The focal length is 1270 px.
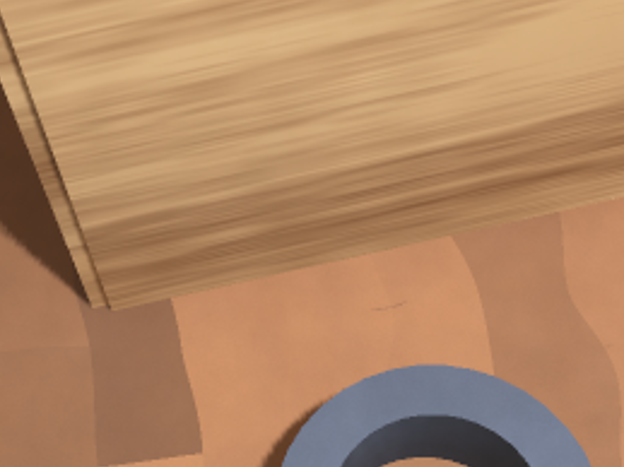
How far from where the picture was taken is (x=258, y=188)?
1.568 ft

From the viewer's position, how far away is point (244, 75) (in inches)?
16.35

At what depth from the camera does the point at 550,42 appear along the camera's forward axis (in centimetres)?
44.2

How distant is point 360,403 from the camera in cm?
46.2

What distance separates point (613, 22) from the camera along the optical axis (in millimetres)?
442

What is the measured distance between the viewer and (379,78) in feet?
1.43

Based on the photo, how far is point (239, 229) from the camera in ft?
1.64

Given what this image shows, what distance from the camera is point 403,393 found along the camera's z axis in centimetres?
46.3

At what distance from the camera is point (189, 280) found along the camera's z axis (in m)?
0.53
